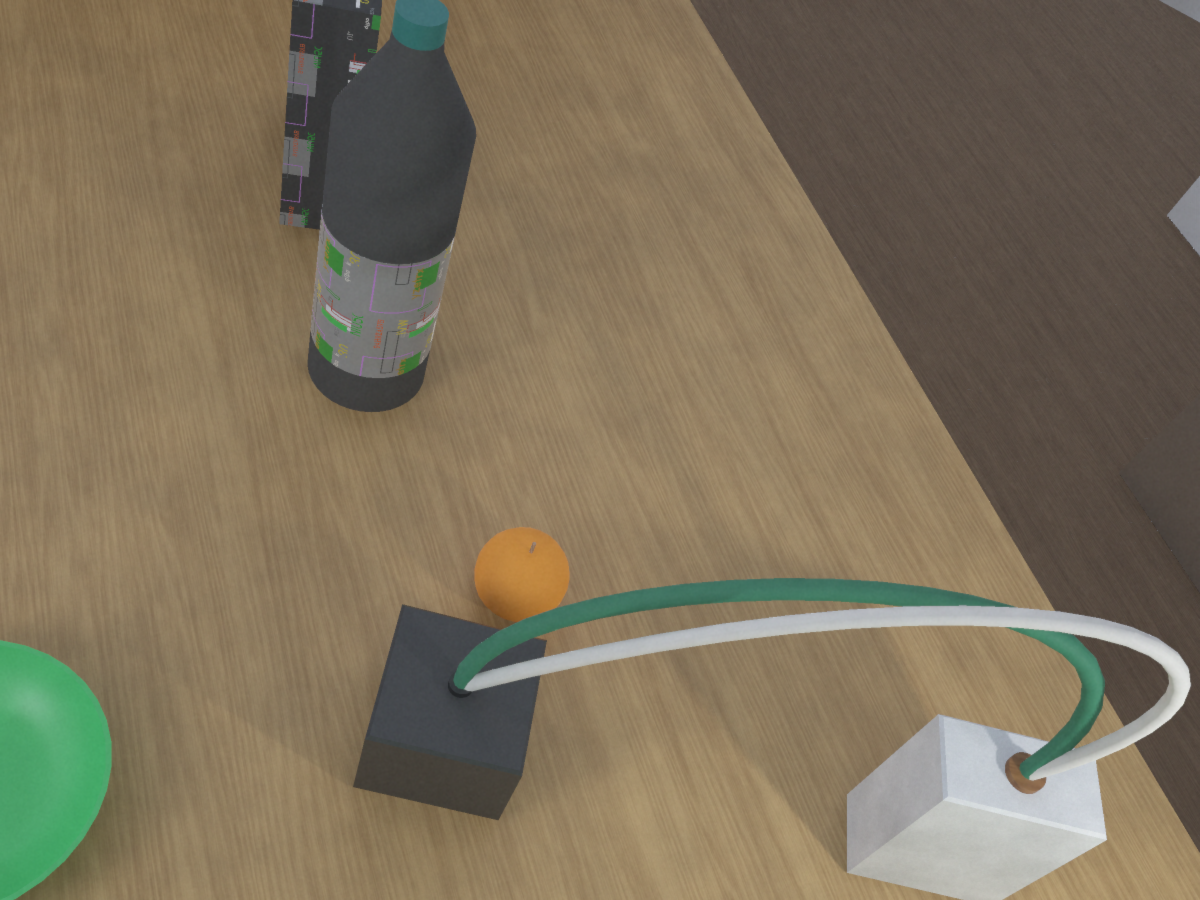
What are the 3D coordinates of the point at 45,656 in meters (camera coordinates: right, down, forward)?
(-0.316, 0.118, 0.676)

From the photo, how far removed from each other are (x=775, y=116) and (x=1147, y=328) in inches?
37.40

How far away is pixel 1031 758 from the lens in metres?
0.67

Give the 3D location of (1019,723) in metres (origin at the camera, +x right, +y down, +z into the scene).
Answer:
(0.304, 0.198, 0.859)

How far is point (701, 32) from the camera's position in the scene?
1.29 metres

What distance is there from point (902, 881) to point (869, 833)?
47 millimetres

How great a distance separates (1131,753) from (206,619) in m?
0.66

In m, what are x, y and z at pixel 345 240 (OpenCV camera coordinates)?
(-0.161, -0.133, 0.751)

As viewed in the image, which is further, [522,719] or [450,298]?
[450,298]

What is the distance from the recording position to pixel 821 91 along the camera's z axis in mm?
2833

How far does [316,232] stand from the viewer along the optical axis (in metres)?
0.97

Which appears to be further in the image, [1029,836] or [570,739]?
[570,739]

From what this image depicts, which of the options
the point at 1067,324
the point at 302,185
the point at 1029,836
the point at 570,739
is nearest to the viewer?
the point at 1029,836

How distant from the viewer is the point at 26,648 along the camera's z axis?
0.68 m

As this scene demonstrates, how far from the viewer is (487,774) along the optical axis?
0.67 metres

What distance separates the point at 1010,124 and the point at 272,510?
2633mm

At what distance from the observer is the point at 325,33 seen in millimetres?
826

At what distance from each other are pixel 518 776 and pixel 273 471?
0.30 m

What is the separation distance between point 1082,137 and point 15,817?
117.90 inches

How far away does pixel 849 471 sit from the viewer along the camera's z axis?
964 millimetres

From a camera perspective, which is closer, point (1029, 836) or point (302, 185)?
point (1029, 836)

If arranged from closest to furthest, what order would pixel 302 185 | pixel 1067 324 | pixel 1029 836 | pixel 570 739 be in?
pixel 1029 836 < pixel 570 739 < pixel 302 185 < pixel 1067 324

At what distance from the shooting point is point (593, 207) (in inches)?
42.36
